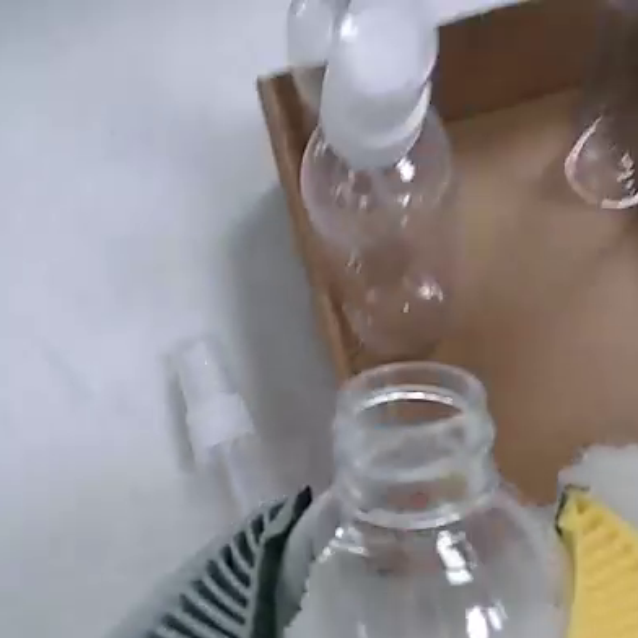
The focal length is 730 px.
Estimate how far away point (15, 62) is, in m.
0.29
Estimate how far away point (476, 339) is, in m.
0.25
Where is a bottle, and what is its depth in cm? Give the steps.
Pixel: (425, 581)
Opposite edges: (284, 572), (567, 572)
Apparent size = 567 - 284 = 283 px
Physical size ~ 4.9 cm
Distance = focal length * physical size / apparent size = 730 * 4.9 / 283 = 12.6 cm
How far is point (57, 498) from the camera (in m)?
0.25
